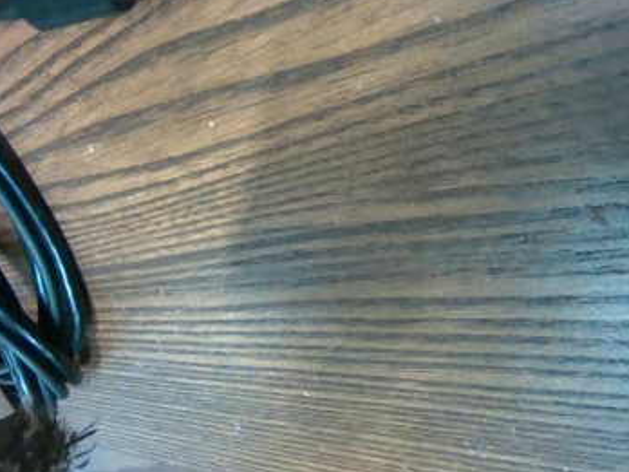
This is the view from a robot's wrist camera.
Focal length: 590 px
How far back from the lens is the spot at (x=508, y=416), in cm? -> around 11.1 centimetres
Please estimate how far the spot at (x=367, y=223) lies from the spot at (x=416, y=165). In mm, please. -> around 17 millimetres
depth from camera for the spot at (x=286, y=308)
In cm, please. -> around 13.0 centimetres
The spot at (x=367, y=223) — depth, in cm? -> around 10.2 centimetres
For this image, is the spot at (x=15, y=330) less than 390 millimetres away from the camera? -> yes
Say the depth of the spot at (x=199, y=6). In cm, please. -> around 9.6 centimetres
